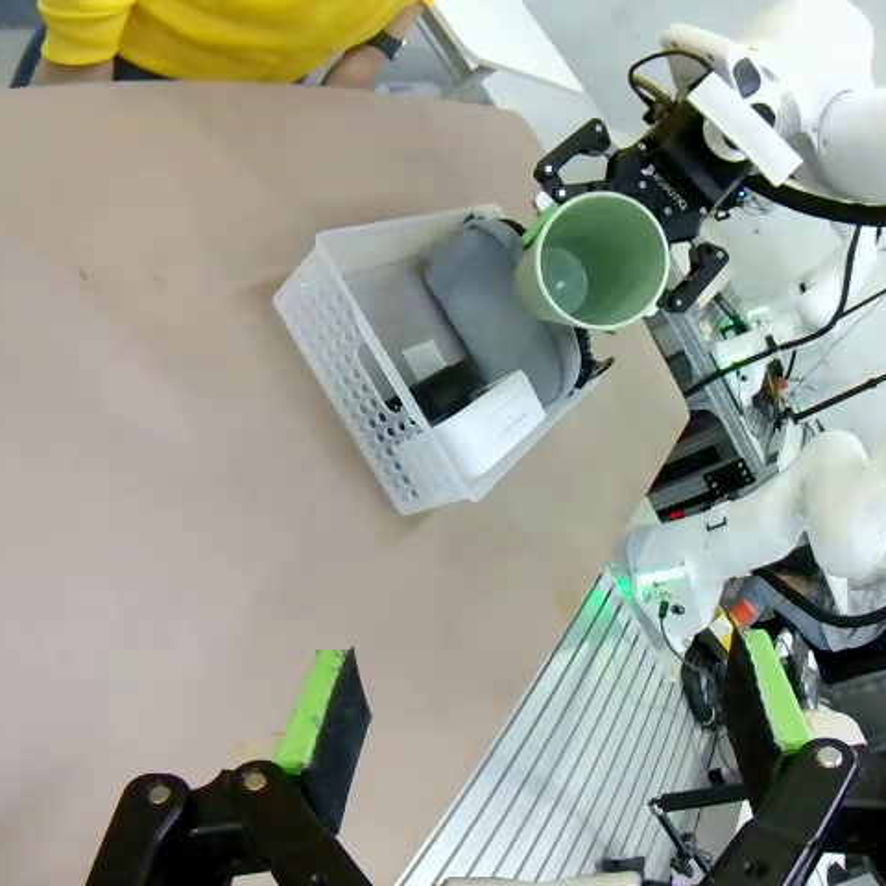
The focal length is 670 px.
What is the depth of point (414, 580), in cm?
48.3
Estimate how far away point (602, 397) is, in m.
0.840
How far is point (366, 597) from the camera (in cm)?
44.4
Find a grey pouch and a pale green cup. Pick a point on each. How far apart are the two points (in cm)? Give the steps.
Grey pouch: at (469, 266), depth ≈ 60.9 cm
Pale green cup: at (593, 272), depth ≈ 48.3 cm
Offset in the image plane ≈ 10.4 cm
Depth offset = 60.9 - 48.3 = 12.6 cm
Total distance = √(offset in the image plane² + depth offset²) = √(10.4² + 12.6²) = 16.3 cm
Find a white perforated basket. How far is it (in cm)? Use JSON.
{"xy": [388, 303], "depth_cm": 57.4}
